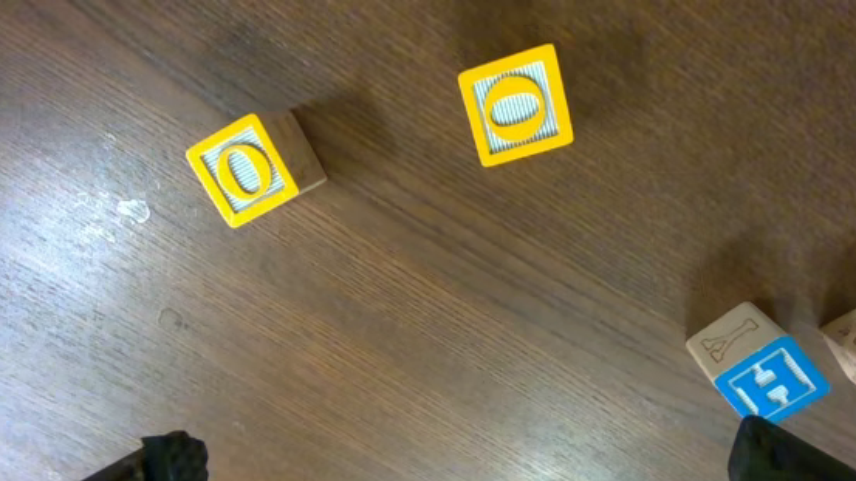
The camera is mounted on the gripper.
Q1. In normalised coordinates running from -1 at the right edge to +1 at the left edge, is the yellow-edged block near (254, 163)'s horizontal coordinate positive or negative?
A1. Positive

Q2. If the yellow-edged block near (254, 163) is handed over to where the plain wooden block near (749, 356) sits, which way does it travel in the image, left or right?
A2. Right

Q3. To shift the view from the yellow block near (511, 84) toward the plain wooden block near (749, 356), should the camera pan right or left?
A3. Right

